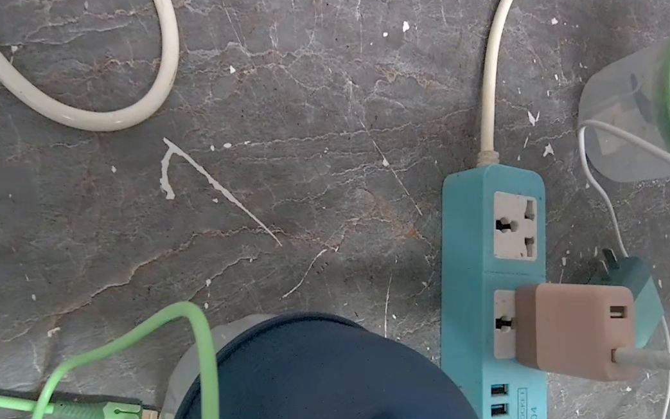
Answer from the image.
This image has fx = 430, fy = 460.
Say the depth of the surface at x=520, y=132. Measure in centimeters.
About 29.9 centimeters

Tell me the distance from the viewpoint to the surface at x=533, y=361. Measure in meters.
About 0.222 meters

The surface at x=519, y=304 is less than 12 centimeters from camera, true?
No

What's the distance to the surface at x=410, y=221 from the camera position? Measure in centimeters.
About 24.6 centimeters

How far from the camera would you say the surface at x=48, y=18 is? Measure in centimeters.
About 17.0 centimeters

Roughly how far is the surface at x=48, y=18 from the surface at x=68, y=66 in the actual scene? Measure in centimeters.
About 1.9 centimeters

